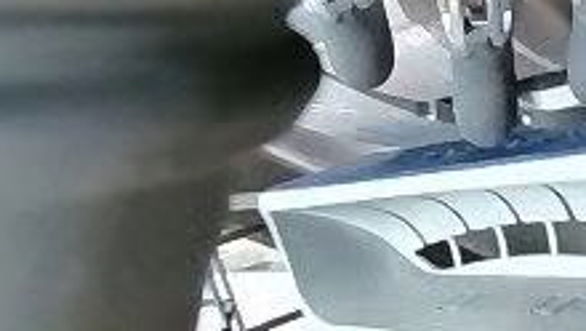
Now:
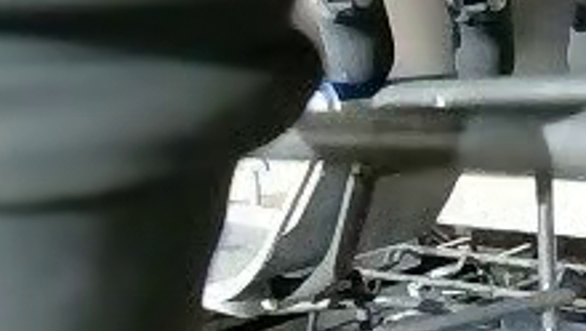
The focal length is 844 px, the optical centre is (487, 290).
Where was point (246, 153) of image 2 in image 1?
on the gripper
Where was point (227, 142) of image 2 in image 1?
on the gripper
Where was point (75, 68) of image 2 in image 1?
on the gripper
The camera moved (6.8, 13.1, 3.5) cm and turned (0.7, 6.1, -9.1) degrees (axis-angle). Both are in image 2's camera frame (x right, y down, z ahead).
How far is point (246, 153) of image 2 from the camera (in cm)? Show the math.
Same point in image 1: it moves with the camera, so can't triangulate
Depth: about 6.1 cm
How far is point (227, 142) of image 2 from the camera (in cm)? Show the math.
Same point in image 1: it moves with the camera, so can't triangulate
Depth: about 5.8 cm
